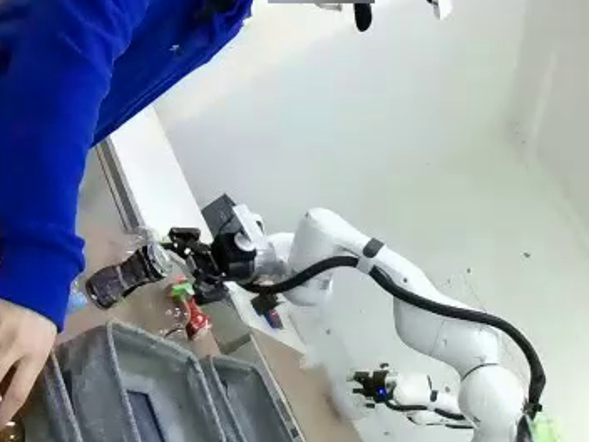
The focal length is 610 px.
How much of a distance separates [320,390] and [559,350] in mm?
1331

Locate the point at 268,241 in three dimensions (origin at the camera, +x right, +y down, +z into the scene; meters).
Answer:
(-0.047, 0.037, 1.095)

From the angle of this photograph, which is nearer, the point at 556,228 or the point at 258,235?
the point at 258,235

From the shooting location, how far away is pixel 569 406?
283.6 centimetres

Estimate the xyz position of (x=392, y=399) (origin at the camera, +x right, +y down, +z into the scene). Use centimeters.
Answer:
(34.0, 61.8, 203.7)

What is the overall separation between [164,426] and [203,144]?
6.241ft

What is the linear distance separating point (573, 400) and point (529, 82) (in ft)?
5.384

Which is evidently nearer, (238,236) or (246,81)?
(238,236)

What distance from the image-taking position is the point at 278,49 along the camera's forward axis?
2240 mm

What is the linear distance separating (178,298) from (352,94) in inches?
63.86

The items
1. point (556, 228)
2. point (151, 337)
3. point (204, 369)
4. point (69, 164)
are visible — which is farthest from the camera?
point (556, 228)

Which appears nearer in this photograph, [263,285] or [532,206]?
[263,285]

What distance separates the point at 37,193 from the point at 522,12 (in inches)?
95.53

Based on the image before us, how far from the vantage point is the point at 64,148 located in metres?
0.549

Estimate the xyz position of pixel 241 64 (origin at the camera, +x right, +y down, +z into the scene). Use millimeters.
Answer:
(-202, -593, 2252)

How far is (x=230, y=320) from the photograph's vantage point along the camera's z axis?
2006 millimetres

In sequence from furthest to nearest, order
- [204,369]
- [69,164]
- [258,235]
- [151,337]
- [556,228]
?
[556,228] > [258,235] > [204,369] > [151,337] > [69,164]

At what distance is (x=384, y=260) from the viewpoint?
1.028 m

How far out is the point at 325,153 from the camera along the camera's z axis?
2968mm

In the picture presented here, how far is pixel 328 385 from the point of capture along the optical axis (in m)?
2.768

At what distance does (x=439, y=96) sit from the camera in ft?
9.232

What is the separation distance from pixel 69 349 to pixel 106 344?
0.174 ft

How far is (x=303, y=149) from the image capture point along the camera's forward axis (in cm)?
289.1
